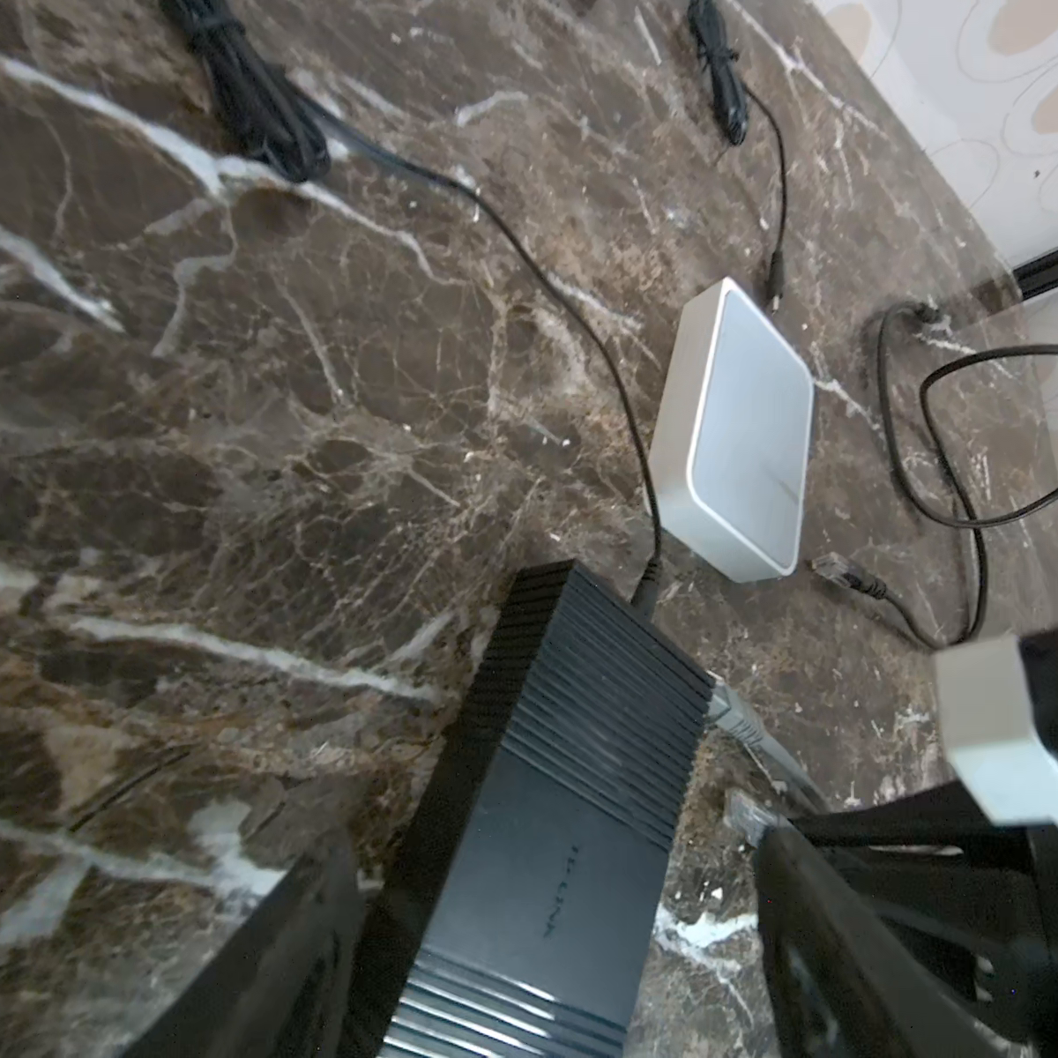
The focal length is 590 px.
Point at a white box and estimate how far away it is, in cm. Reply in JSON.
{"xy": [729, 450], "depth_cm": 22.5}
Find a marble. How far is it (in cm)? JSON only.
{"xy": [159, 431], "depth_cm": 13.0}
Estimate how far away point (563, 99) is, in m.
0.239
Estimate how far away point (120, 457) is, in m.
0.125
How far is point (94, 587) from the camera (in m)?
0.118
